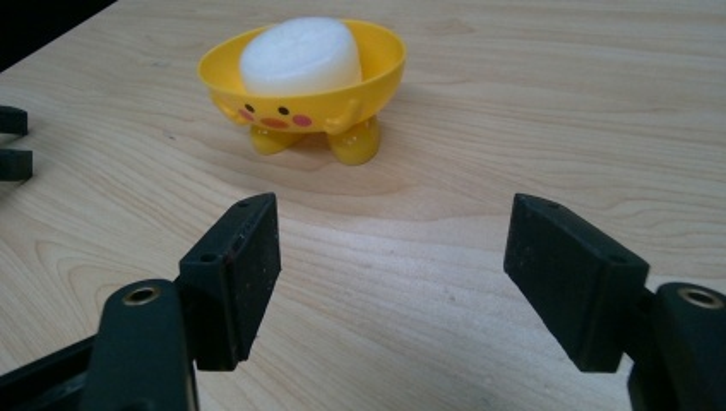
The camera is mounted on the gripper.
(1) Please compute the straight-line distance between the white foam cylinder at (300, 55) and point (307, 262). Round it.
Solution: 10 centimetres
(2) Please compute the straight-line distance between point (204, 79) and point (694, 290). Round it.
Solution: 22 centimetres
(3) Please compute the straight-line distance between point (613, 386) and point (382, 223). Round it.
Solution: 11 centimetres
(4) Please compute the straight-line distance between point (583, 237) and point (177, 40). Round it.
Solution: 43 centimetres
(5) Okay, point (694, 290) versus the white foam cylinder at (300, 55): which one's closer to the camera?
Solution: Point (694, 290)
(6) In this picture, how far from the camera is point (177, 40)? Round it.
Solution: 39 centimetres
